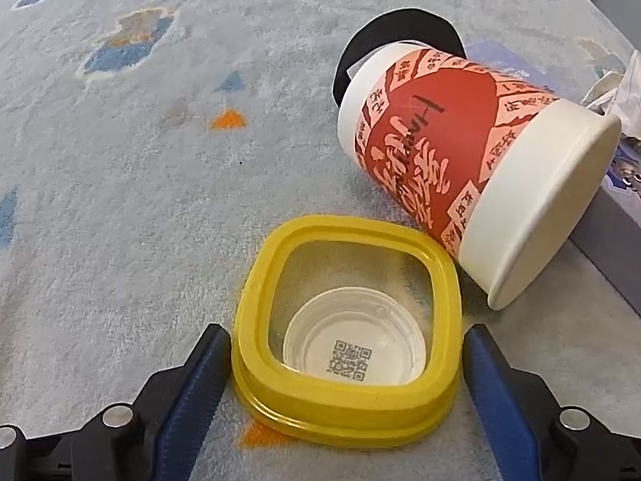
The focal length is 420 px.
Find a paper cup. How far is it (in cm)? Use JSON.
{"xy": [493, 162], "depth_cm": 10.0}
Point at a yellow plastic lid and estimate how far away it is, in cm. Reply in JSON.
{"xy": [307, 407], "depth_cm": 10.1}
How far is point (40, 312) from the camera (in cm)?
11.9
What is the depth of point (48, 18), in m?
0.241
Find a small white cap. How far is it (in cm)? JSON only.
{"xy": [352, 336], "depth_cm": 12.4}
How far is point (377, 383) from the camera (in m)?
0.117
